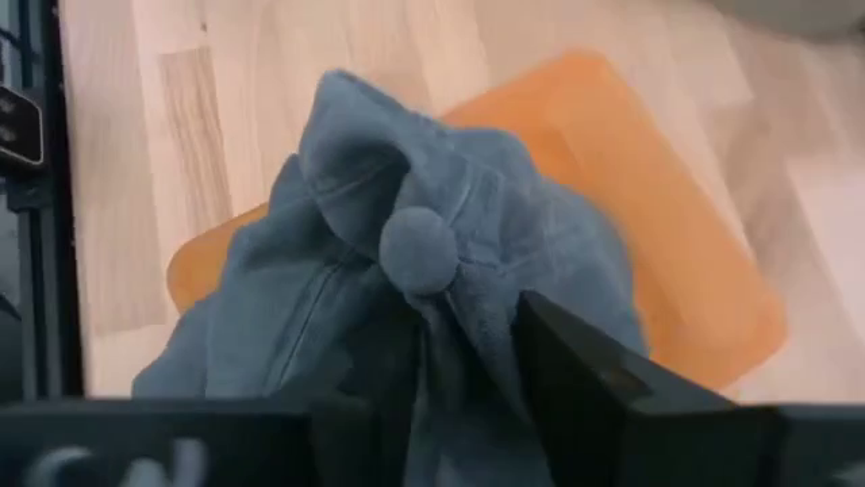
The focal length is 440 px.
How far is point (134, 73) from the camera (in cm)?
29.5
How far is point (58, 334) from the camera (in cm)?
25.3
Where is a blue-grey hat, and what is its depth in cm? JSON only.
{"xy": [407, 272], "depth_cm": 8.8}
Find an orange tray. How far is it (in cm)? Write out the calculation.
Pixel: (676, 230)
Edge pixels: (516, 80), (761, 361)
Size in the image = √((761 - 516)² + (361 - 80)²) = 373 px
Real size ≈ 25.0 cm
Depth = focal length × real size / size in the image = 440 × 25.0 / 373 = 29.5 cm
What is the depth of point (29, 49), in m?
0.287
